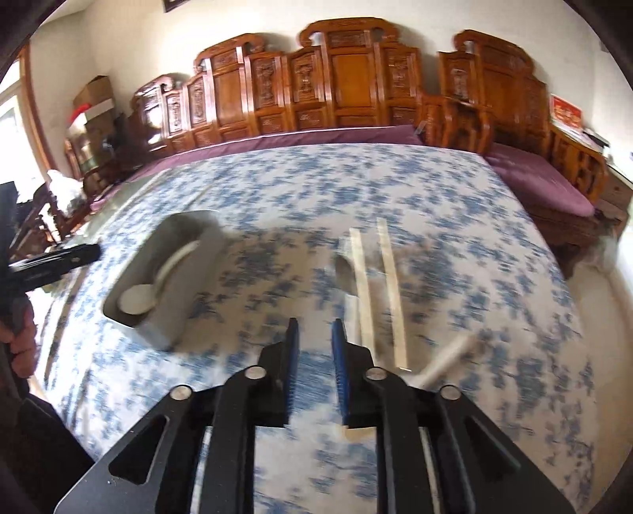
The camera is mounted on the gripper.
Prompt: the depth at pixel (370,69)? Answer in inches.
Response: I'd estimate 35.1 in.

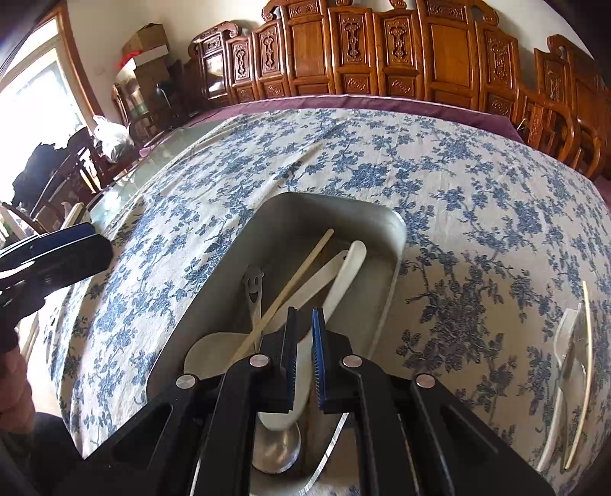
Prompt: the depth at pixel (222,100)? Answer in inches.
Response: I'd estimate 49.8 in.

